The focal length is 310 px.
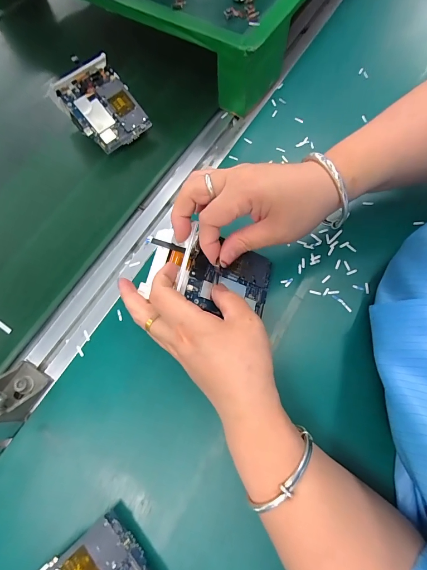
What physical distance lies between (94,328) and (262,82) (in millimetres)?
359

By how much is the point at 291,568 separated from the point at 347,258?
26.0cm

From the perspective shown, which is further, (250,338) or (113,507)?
(113,507)

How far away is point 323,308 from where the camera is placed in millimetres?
312

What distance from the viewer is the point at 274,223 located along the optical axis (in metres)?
0.236

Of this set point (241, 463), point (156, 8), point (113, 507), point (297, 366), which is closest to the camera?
point (241, 463)

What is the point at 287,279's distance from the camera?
1.051 ft

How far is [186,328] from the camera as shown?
22.1 centimetres

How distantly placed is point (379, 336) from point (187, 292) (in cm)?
15.6

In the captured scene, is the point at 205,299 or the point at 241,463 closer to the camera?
the point at 241,463

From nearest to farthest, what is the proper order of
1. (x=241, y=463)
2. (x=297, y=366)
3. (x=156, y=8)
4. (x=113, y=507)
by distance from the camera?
(x=241, y=463), (x=113, y=507), (x=297, y=366), (x=156, y=8)

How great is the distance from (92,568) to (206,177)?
291 mm

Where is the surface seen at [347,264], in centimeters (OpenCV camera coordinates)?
(13.8, -2.2, 32.4)

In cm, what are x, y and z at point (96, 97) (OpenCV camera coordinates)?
(-13.6, -21.8, 36.5)

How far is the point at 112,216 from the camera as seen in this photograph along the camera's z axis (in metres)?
0.398

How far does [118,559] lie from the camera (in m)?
0.225

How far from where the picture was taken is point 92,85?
0.364 m

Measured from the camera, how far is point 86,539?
225mm

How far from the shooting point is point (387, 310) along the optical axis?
0.242 meters

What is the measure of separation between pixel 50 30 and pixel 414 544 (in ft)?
2.584

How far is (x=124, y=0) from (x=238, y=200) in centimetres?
31.6

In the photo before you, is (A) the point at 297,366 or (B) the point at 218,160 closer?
(A) the point at 297,366

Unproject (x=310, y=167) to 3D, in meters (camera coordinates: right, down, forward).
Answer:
(0.074, -0.089, 0.239)
